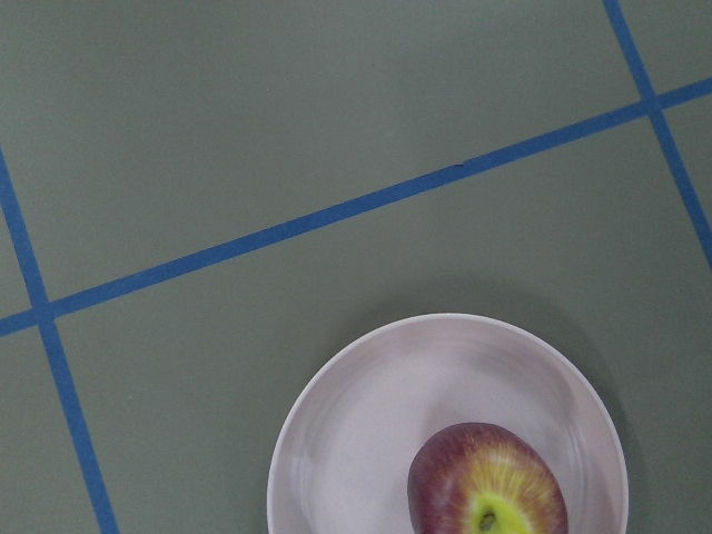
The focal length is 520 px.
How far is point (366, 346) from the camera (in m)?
0.292
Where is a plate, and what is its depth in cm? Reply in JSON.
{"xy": [426, 373], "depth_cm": 30.7}
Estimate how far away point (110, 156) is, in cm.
31.7
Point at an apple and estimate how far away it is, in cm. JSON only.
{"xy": [478, 481], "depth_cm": 24.1}
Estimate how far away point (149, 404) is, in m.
0.307
